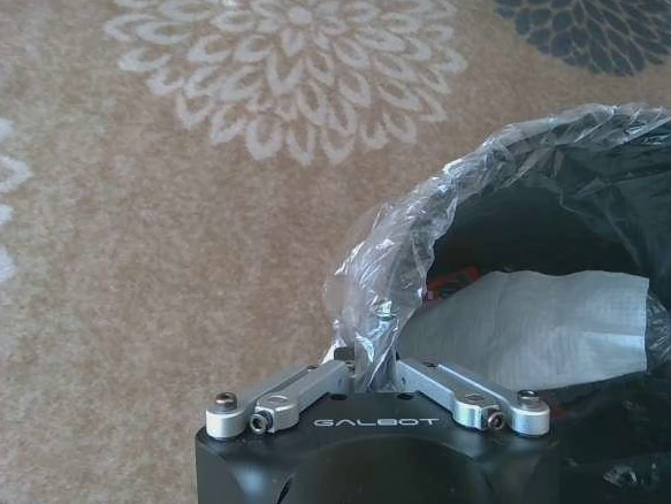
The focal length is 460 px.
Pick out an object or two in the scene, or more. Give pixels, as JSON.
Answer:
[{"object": "clear bag liner", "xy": [381, 267]}]

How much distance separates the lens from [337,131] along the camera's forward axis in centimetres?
53.0

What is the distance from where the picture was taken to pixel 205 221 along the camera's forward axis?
460 mm

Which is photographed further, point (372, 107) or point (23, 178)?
point (372, 107)

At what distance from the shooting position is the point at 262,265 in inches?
17.96

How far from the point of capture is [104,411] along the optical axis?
384mm

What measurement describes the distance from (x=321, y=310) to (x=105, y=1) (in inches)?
17.37

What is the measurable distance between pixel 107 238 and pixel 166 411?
172 millimetres

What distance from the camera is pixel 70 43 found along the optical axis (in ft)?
1.639

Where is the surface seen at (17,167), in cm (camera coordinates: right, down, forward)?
(-31.0, -8.3, 44.0)

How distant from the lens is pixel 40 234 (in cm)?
42.3

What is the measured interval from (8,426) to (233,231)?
0.811 ft

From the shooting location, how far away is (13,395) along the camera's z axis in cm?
37.4

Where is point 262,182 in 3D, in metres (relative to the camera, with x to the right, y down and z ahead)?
(-0.078, -0.075, 0.488)

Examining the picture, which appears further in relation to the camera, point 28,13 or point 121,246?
point 28,13

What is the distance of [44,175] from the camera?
0.442m

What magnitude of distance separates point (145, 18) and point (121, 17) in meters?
0.026
